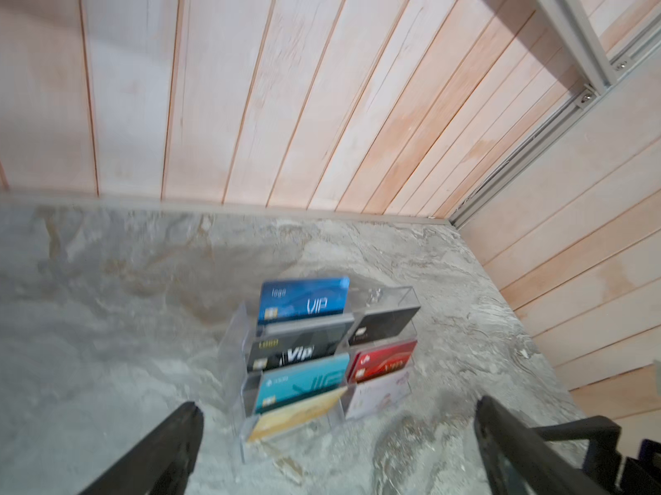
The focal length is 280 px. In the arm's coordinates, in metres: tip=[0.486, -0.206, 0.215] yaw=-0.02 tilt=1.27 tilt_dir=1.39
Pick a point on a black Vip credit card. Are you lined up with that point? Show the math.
Black Vip credit card: pixel (291, 342)
Where the gripper would land if it went straight down: (217, 491)
Error right in the image ≈ 0.018 m
Error up in the image ≈ 0.080 m
Image right, in the arm's axes = (cos(yaw), sin(yaw)) = (cos(-0.02), sin(-0.02)) = (1.000, -0.020)
Image up, in the arm's axes = (-sin(yaw), cos(yaw)) = (0.020, 1.000)
Move = error right * image right + error up * image up = 0.018 * (1.000, -0.020) + 0.080 * (0.020, 1.000) = (0.020, 0.080) m
New position = tip + move = (0.486, -0.206) + (0.020, 0.080) = (0.506, -0.126) m
Length of the move = sqrt(0.020^2 + 0.080^2) = 0.082 m
Lined up (within 0.02 m)? 0.082 >= 0.02, so no
